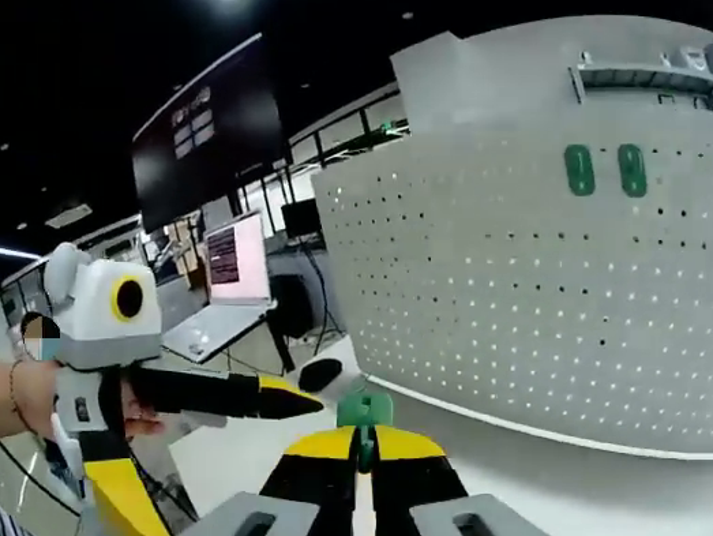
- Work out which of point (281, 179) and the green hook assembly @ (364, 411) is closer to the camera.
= green hook assembly @ (364, 411)
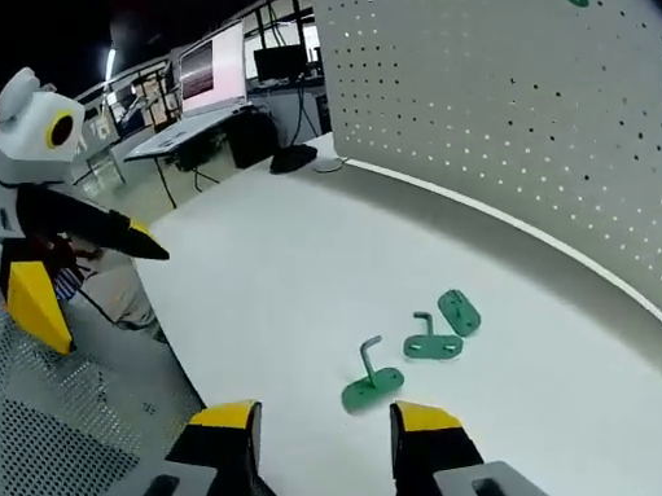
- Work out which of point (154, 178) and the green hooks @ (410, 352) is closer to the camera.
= green hooks @ (410, 352)
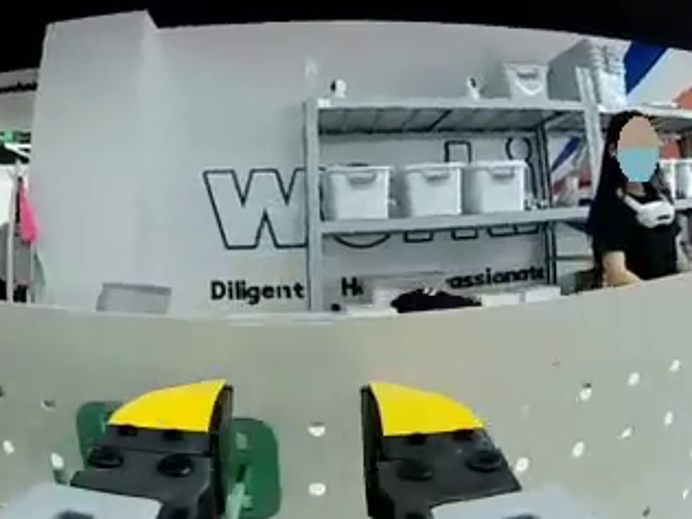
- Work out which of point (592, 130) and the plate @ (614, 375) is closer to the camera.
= plate @ (614, 375)
